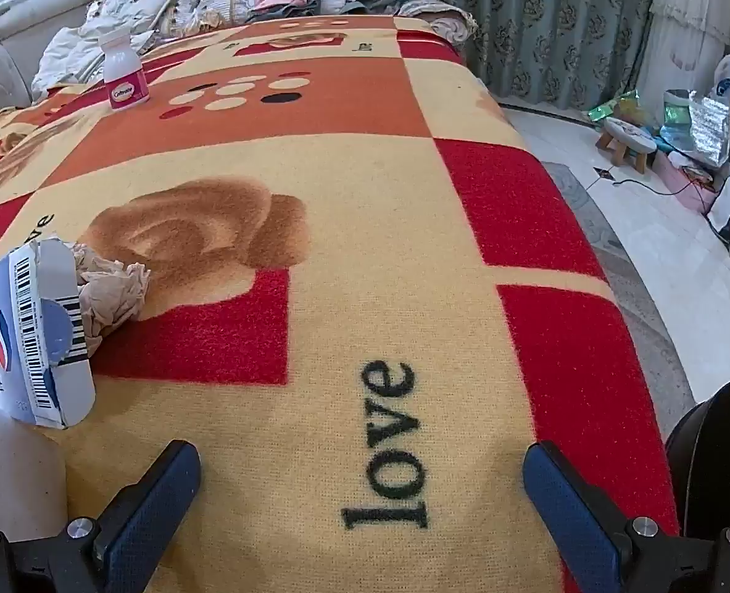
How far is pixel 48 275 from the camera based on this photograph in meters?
0.06

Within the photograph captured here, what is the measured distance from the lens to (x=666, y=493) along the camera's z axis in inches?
3.54

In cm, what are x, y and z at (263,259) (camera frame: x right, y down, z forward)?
(-4.3, -1.6, 15.8)

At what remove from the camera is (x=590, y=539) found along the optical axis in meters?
0.06

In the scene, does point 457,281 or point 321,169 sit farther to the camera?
point 321,169

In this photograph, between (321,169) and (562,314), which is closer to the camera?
(562,314)

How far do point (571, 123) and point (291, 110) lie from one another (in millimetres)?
1906

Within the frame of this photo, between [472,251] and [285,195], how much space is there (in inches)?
3.83

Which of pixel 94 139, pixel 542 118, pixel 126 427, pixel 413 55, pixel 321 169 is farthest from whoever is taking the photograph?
pixel 542 118

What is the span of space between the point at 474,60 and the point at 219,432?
2.03 m

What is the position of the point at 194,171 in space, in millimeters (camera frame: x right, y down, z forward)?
(-105, -81, 213)

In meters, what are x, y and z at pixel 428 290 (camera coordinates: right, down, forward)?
(0.024, -0.002, 0.145)

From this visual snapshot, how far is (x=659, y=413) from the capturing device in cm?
59.2

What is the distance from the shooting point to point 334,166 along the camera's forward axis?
0.21 metres

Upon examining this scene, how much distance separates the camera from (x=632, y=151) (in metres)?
1.30

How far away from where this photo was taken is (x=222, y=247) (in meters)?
0.16

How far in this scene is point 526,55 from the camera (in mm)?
1548

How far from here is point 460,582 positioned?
0.08m

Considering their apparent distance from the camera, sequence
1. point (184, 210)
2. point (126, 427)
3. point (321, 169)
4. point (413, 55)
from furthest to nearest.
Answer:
point (413, 55)
point (321, 169)
point (184, 210)
point (126, 427)

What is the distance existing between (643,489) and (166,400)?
168 millimetres

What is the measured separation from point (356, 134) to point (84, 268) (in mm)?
185

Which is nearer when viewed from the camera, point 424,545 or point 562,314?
point 424,545

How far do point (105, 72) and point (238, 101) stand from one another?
0.20 m
